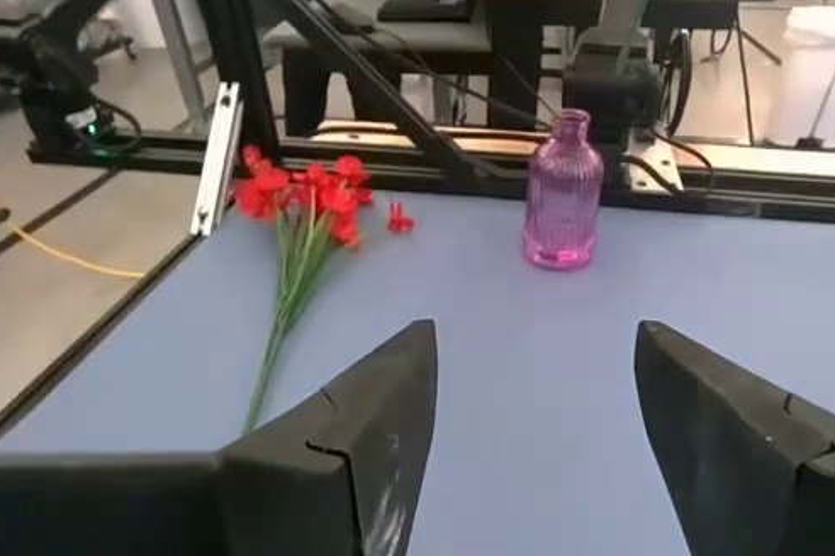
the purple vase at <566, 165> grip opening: 5.8cm.
